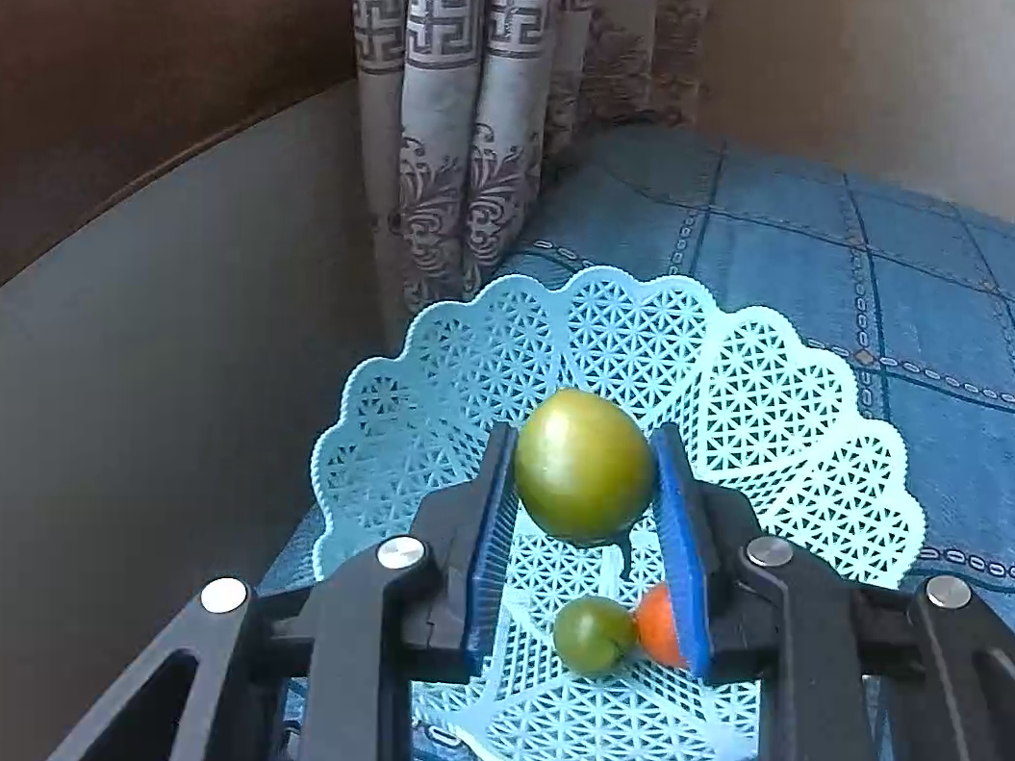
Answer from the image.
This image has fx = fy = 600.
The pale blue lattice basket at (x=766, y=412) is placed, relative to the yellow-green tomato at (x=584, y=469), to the right in this shot.
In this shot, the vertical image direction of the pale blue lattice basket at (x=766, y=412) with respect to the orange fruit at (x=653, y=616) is up.
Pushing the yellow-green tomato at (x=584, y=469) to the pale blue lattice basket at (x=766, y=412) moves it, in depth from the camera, farther
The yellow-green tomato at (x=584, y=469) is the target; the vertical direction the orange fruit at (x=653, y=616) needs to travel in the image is up.
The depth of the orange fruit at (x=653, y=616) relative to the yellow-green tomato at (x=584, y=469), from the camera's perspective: farther.
